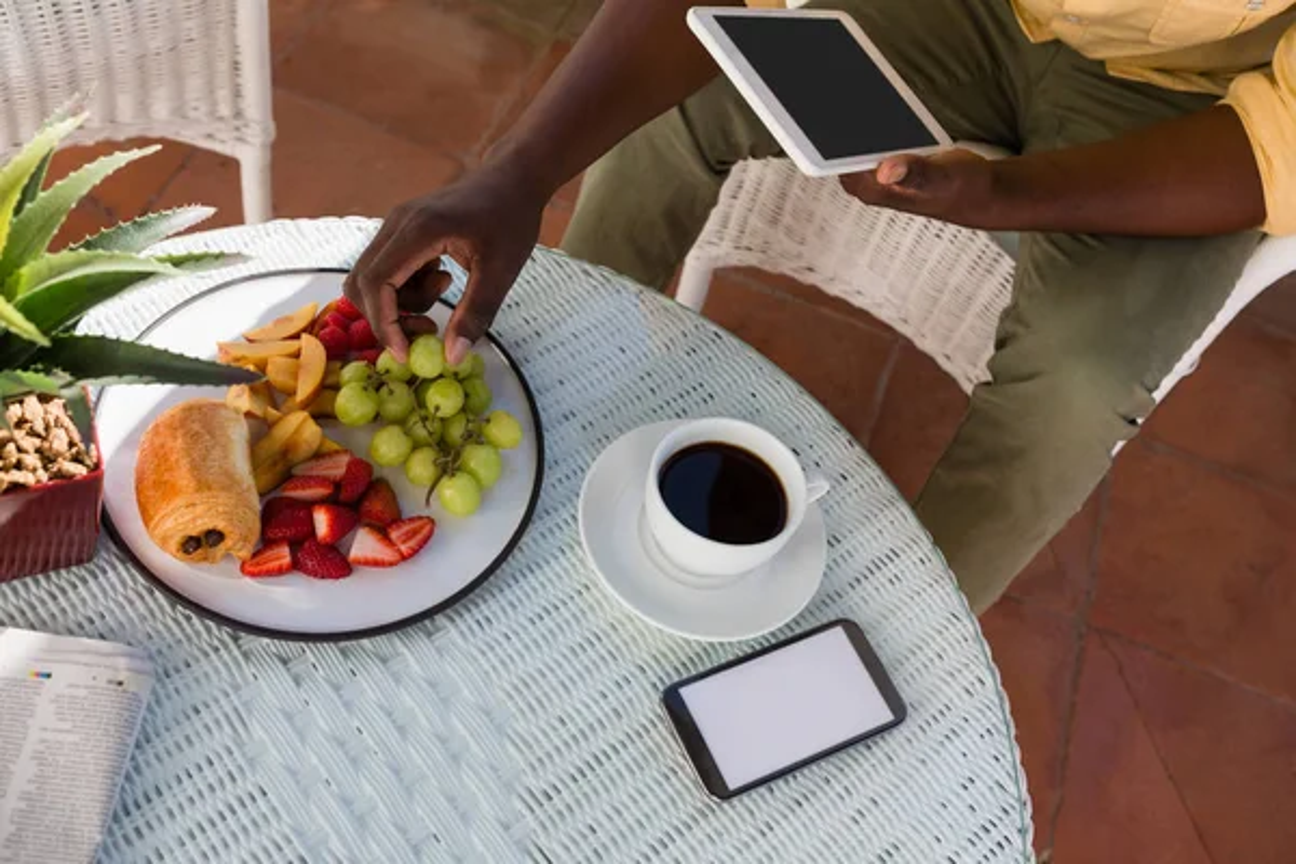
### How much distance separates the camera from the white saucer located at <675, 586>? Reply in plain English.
The z-distance from the camera to the white saucer located at <675, 586> is 1155 millimetres.

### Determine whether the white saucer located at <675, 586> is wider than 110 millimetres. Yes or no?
yes

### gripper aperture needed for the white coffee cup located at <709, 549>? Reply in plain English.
For the white coffee cup located at <709, 549>, the width is 102 millimetres.

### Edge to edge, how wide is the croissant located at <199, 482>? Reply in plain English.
The real width of the croissant located at <199, 482> is roughly 71 millimetres.

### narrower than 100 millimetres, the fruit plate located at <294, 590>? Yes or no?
no

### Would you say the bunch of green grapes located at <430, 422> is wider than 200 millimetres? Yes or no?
no

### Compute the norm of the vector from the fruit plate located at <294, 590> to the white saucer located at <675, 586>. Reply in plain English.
Measured in 3D, the distance from the fruit plate located at <294, 590> to the white saucer located at <675, 586> is 243 millimetres.

